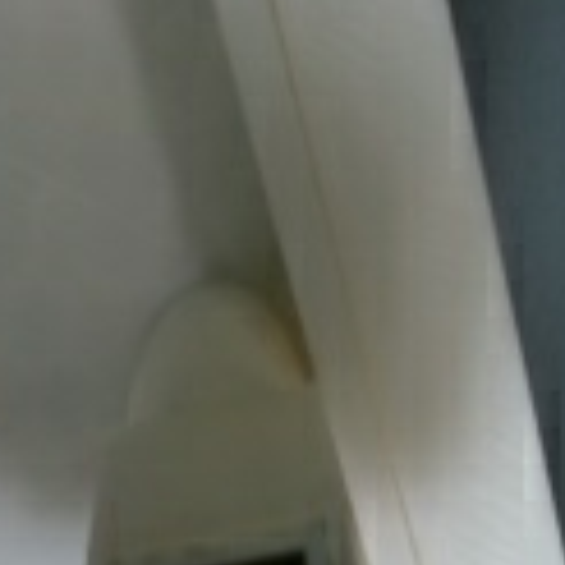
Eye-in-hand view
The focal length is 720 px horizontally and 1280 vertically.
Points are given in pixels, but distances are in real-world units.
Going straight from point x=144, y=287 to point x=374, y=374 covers 4.1 cm.
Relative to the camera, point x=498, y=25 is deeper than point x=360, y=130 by 2.8 cm.
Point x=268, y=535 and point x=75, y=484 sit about 5.6 cm from each other.
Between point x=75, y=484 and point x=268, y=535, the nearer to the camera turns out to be point x=268, y=535.
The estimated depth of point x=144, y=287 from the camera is 12.3 cm.
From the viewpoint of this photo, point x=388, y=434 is 10.7 cm away.
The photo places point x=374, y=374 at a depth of 10.5 cm.
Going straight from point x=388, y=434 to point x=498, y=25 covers 4.7 cm.
